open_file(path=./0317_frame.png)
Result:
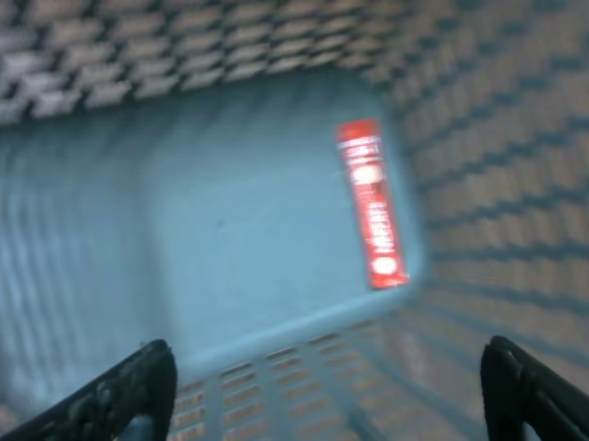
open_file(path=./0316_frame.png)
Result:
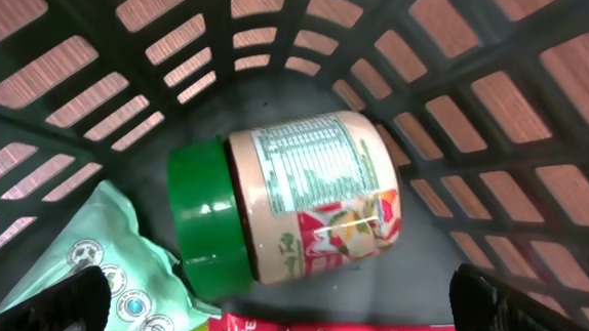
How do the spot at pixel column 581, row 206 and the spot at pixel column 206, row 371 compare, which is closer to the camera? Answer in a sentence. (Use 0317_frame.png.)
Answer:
The nearer one is the spot at pixel column 581, row 206.
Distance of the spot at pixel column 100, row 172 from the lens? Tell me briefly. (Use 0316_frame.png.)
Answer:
Approximately 153 mm.
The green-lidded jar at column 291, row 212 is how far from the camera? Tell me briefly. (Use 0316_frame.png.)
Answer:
112 mm from the camera.
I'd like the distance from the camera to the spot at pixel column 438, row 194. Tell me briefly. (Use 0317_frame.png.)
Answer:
Somewhere near 335 mm.
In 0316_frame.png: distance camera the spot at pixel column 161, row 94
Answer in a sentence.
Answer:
It's 137 mm away.
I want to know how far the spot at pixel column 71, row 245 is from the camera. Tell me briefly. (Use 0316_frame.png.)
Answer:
143 mm from the camera.
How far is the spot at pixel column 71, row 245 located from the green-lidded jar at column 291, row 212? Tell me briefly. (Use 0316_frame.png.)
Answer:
Just about 105 mm.
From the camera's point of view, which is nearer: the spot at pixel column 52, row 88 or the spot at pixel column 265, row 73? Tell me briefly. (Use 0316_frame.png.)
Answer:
The spot at pixel column 52, row 88.
